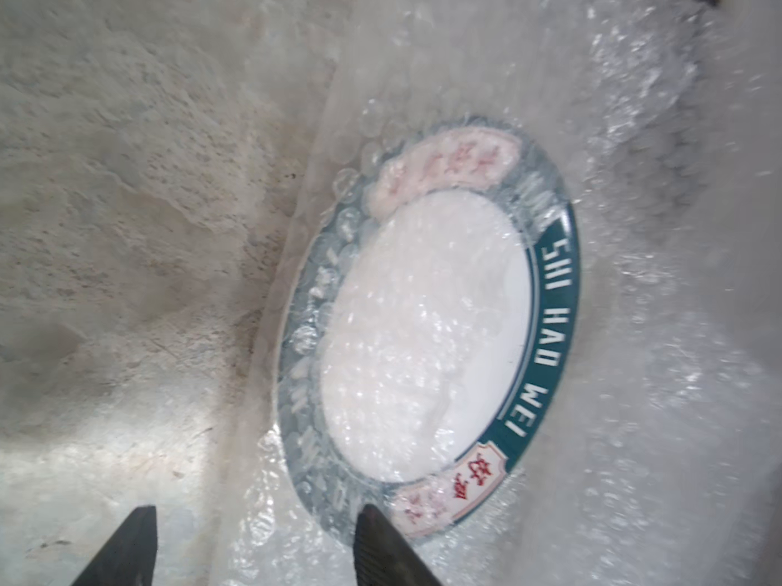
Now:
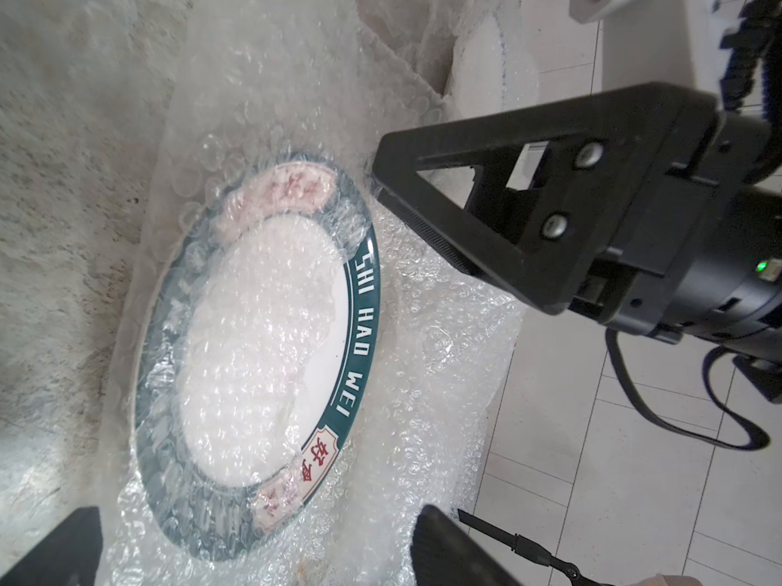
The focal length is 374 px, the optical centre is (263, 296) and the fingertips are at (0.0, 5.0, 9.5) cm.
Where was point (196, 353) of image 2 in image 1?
[340, 322]
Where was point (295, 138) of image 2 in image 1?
[474, 102]
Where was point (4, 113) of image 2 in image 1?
[194, 103]
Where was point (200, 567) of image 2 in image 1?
[330, 544]
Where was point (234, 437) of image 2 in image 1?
[375, 425]
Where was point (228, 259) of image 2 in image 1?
[381, 232]
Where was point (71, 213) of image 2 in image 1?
[238, 186]
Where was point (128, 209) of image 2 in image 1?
[285, 184]
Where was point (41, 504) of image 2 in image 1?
[198, 438]
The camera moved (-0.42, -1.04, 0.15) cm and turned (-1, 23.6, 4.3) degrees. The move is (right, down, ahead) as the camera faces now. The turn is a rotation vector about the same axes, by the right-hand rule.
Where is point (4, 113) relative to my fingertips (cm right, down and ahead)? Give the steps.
In image 1: (194, 103)
Lens distortion: small
Without the rotation = (194, 103) rotated by (1, -23.6, -4.3) degrees = (-11, 69)
Shift in y = 69 - 113 = -44 px
Pixels from centre = 69 - 296 = -227 px
Depth = (focal length * move down - pixels from centre * move ahead) / shift = (374 * (-1.04) - (-227) * 0.15) / (-44) = (-388.96 - (-34.05)) / (-44) = -354.91 / (-44) = 8.1 cm
Right of the camera ≈ -5.6 cm
Down from the camera ≈ -3.7 cm
Offset = (right, down, depth) - fingertips = (-5.6, -3.7, 8.1) - (0.0, 5.0, 9.5) = (-5.6, -8.7, -1.4) cm
Between the fingers? no
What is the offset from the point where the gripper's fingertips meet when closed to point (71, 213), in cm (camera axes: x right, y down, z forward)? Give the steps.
In image 1: (238, 186)
Lens distortion: small, but non-square pixels can throw off triangulation
Depth by eye ≈ 10.4 cm
Right of the camera = (x - centre x) * depth / focal length = (71 - 263) * 10.4 / 374 = -5.3 cm
Down from the camera = (y - centre y) * depth / focal length = (213 - 296) * 10.4 / 374 = -2.3 cm
Offset = (right, down, depth) - fingertips = (-5.3, -2.3, 10.4) - (0.0, 5.0, 9.5) = (-5.3, -7.3, 0.9) cm
Between the fingers? no
